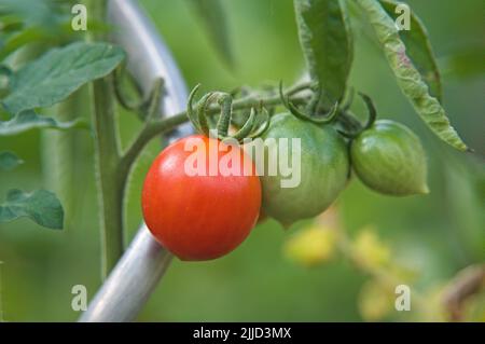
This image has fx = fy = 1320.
A string stretched from the red tomato located at (x=201, y=198) to the green tomato located at (x=306, y=163) would measure 3.6cm.
In reality, the red tomato located at (x=201, y=198) is 3.4cm wide.
The distance between the lens and the red tomato located at (x=201, y=198) is 37.5cm.
Along its longest axis, the tomato calyx located at (x=224, y=118) measures 2.4cm.
The true width of the green tomato located at (x=306, y=163) is 2.8cm.
